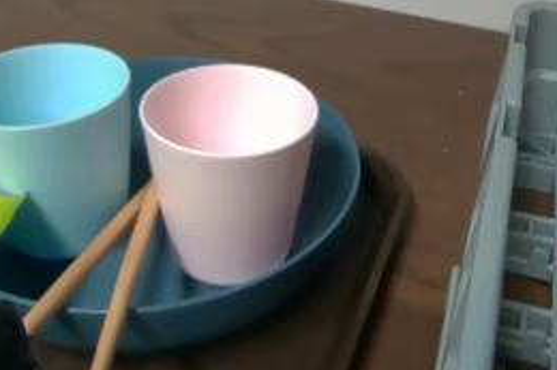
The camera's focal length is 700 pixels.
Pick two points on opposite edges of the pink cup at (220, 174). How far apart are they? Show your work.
Real span ≈ 6.2 cm
Opposite edges: (153, 174), (305, 174)
Span in the image = 305 - 153 = 152 px
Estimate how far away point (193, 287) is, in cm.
31.4
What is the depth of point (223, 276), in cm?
30.5
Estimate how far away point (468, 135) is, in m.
0.46
